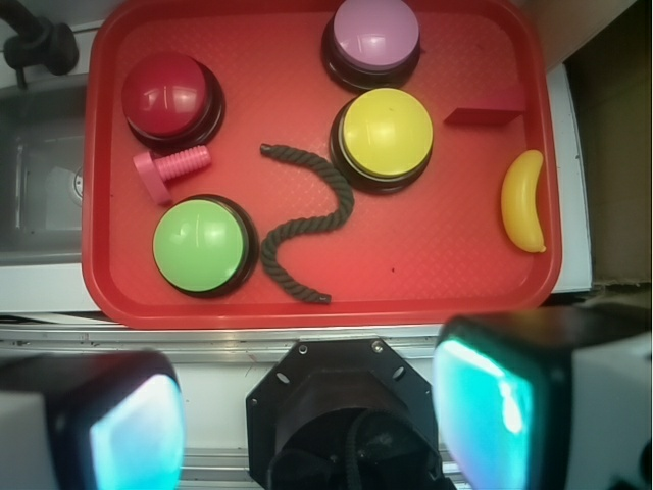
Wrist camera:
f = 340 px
How far away does point [348, 365] sit from the point where this was shot? Give it in centimetres. Roughly is fine.
27
Find the real distance, not the image one, between the block at [486, 108] and point [141, 14]. Give it in centimetres. Roughly is fine.
33
Compute the norm of the vector from point [348, 365] to point [526, 241]. Give it in centimetres. Roughly is fine.
18
What depth does the camera see the block at [486, 108] at? Give it in centimetres. Roughly is fine.
27
